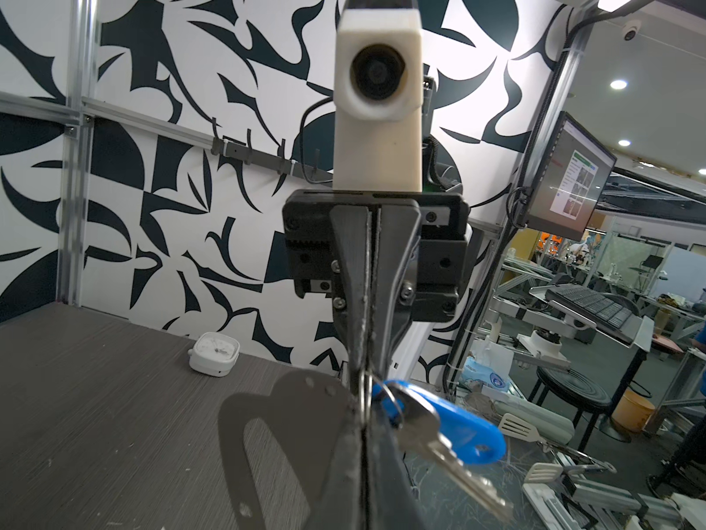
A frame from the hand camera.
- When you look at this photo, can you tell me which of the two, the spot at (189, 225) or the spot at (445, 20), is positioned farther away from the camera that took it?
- Out of the spot at (189, 225) and the spot at (445, 20), the one further from the camera is the spot at (189, 225).
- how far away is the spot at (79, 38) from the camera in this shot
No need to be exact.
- The camera depth at the spot at (79, 38) is 0.64 m.
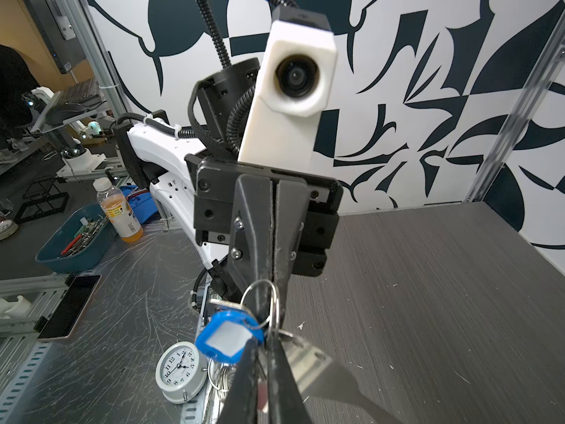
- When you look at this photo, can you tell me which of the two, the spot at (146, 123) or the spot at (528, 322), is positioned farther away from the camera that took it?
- Out of the spot at (146, 123) and the spot at (528, 322), the one further from the camera is the spot at (528, 322).
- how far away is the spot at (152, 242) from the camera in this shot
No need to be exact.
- The camera depth at the spot at (152, 242) is 0.70 m.
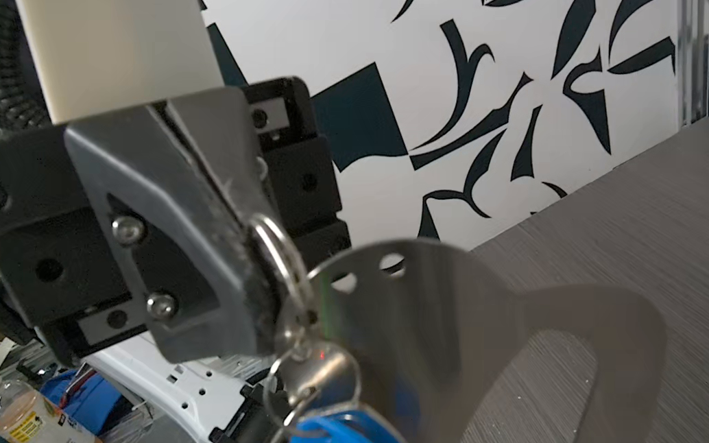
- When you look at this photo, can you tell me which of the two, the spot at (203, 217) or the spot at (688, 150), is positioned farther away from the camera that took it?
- Out of the spot at (203, 217) and the spot at (688, 150), the one further from the camera is the spot at (688, 150).
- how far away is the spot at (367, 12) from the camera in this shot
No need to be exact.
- The camera depth at the spot at (367, 12) is 0.63 m.
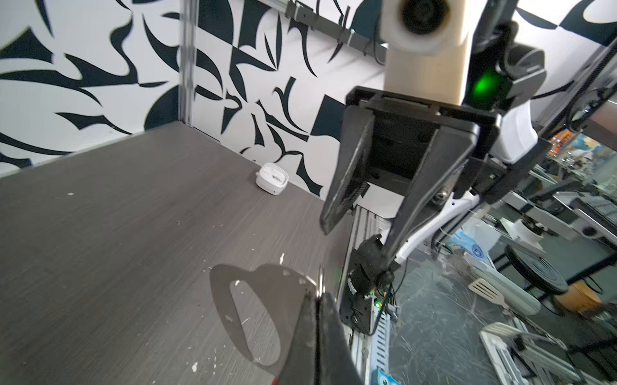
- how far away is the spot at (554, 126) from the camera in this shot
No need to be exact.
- The camera depth at the spot at (554, 126) is 0.50 m.
